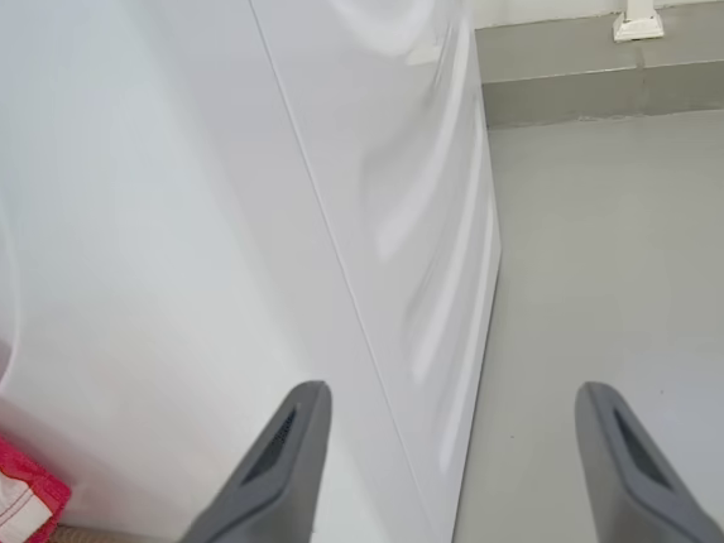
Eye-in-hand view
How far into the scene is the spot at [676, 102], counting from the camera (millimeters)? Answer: Roughly 917 millimeters from the viewpoint.
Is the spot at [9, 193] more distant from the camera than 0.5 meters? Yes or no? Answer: No.
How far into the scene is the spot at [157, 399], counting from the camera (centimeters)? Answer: 27.7 centimeters, roughly.
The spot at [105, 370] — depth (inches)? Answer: 10.7 inches, roughly.
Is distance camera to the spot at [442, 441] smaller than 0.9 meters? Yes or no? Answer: Yes.
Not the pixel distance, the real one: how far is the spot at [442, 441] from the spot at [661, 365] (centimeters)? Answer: ~25.6 centimeters
